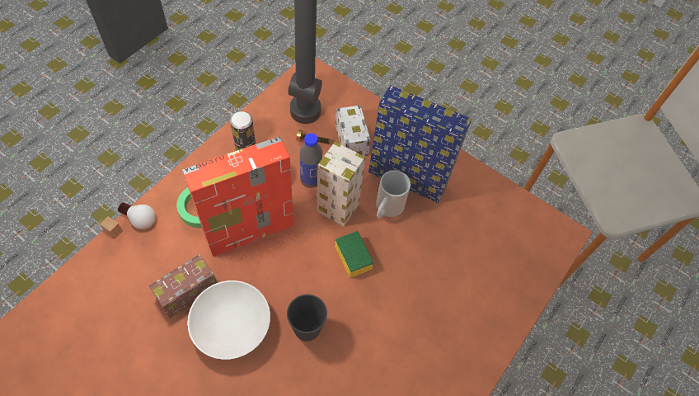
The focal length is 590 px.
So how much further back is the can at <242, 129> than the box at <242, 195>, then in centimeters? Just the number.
20
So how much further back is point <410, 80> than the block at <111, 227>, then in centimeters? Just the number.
149
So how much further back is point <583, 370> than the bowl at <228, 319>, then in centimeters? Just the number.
88
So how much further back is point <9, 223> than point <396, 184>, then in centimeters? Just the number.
89
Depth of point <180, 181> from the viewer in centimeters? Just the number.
148
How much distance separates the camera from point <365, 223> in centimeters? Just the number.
145
